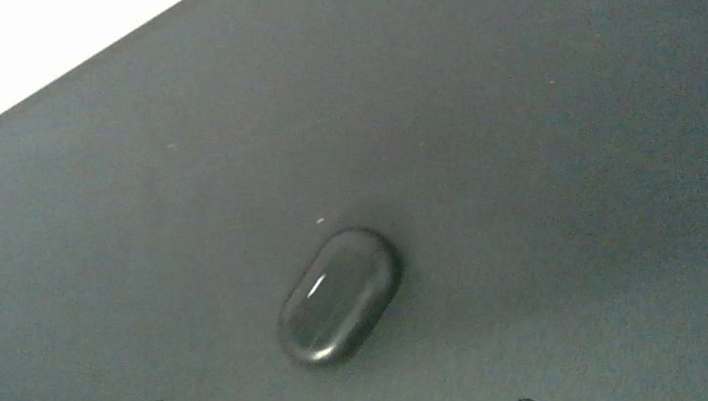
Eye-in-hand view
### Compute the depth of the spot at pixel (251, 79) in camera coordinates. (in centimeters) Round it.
25 cm

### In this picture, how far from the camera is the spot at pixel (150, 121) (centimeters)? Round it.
27 cm

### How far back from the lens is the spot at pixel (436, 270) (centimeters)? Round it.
19 cm

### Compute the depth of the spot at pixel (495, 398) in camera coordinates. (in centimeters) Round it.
17 cm

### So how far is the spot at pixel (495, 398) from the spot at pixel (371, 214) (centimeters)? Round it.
9 cm

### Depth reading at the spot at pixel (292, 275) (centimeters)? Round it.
21 cm

